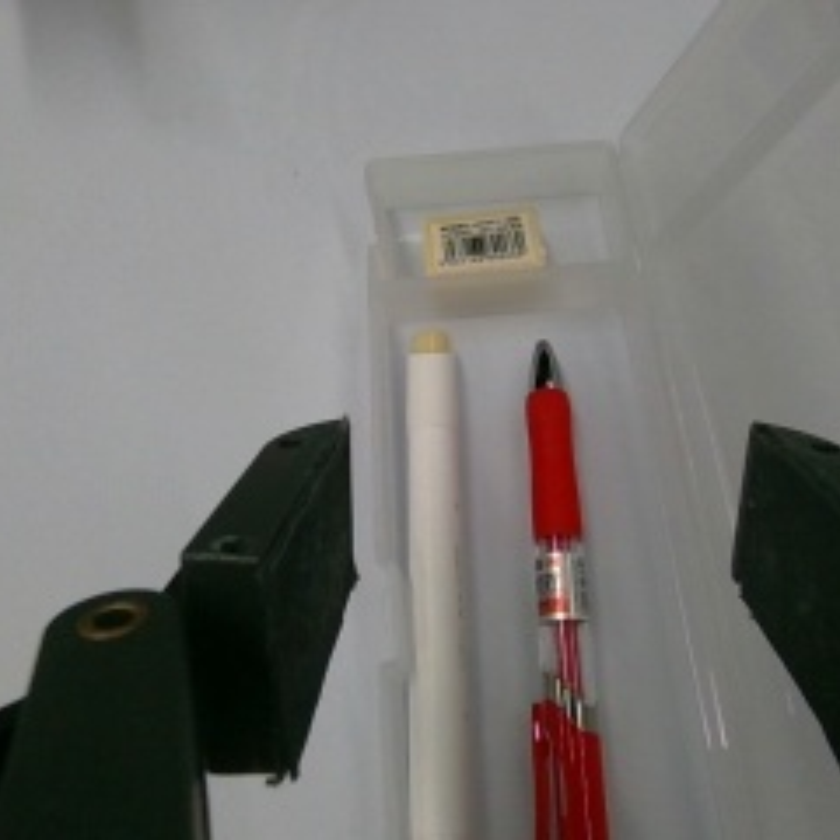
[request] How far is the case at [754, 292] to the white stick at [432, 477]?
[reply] 8.6 centimeters.
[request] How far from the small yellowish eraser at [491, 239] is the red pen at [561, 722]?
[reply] 12.4 centimeters.
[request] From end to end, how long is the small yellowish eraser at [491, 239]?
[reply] 3.2 centimeters.
